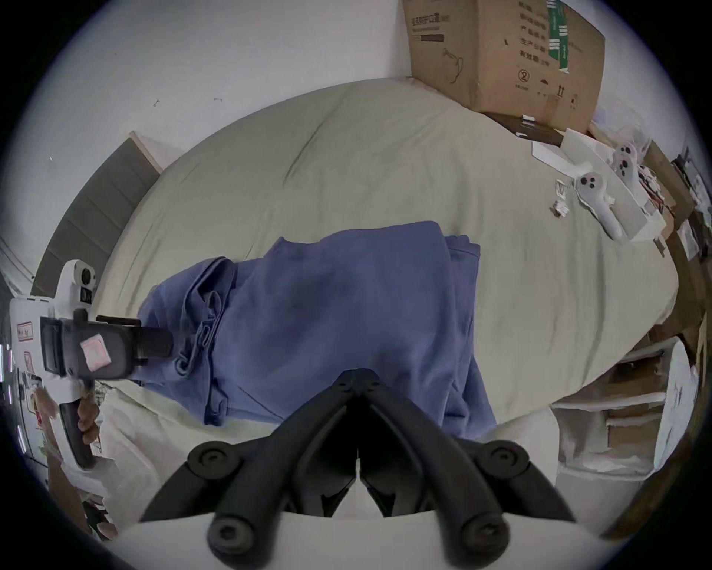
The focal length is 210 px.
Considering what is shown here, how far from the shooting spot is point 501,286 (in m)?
0.166

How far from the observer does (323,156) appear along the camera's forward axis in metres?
0.313

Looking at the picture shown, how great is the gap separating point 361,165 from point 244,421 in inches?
13.74

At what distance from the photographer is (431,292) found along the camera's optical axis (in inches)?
5.81

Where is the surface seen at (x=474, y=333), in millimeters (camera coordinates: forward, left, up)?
(154, -98, -39)

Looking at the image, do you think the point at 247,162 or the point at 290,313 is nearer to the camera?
the point at 290,313

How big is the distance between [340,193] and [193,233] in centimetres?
28.0

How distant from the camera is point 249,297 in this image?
7.12 inches

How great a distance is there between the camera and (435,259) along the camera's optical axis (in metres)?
0.156

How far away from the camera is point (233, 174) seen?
0.367m

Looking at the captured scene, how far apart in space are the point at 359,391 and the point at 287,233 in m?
0.210

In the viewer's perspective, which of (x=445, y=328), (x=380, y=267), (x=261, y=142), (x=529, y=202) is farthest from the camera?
(x=261, y=142)

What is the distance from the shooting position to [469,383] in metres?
0.126

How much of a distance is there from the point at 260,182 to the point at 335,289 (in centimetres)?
28.1

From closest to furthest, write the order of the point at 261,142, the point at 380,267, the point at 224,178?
the point at 380,267 < the point at 224,178 < the point at 261,142

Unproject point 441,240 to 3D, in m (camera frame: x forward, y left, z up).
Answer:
(0.166, -0.072, 0.038)

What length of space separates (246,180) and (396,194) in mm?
286

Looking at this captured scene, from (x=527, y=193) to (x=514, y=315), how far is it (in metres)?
0.193

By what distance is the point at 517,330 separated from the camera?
0.478ft

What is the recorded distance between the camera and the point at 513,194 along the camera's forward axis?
21.3 cm

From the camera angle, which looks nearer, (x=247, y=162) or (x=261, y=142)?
(x=247, y=162)

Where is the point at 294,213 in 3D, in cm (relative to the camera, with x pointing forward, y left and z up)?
(25.6, 7.9, 9.4)

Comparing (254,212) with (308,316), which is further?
(254,212)
